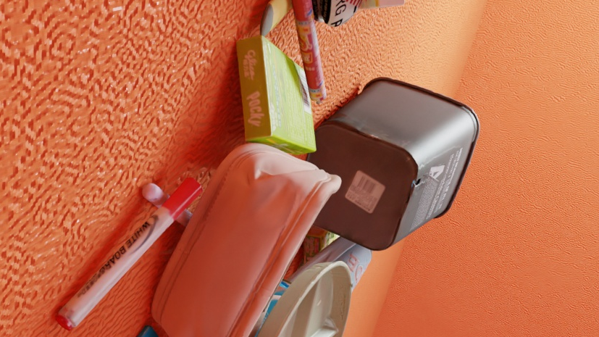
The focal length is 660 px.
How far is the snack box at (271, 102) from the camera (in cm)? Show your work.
Edges: (267, 38), (278, 148)
Physical size ≈ 10.3 cm
Apparent size = √((278 − 267)² + (148 − 38)²) = 111 px
Distance from the camera = focal length × physical size ÷ apparent size = 660 × 10.3 ÷ 111 = 61.2 cm
